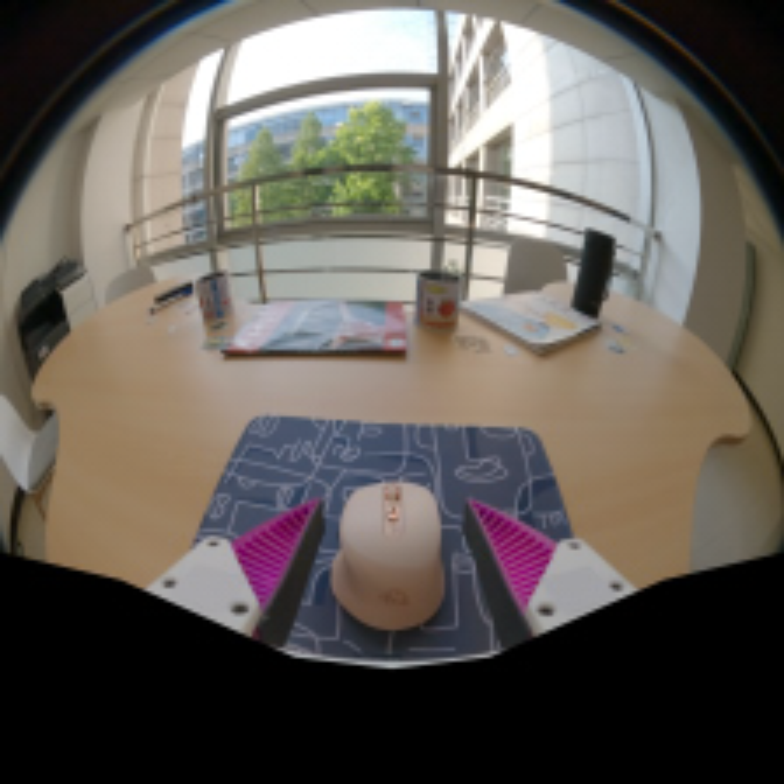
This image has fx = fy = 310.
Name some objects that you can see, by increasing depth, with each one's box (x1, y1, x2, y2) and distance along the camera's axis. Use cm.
- pink computer mouse: [332, 483, 444, 630]; 14.4 cm
- dark blue mouse pad: [196, 416, 570, 662]; 25.8 cm
- patterned mug: [416, 270, 462, 329]; 45.1 cm
- magazine: [224, 301, 406, 357]; 47.9 cm
- magazine: [462, 290, 598, 354]; 53.1 cm
- black cylindrical speaker: [570, 228, 616, 318]; 53.8 cm
- white chair: [504, 238, 567, 294]; 123.3 cm

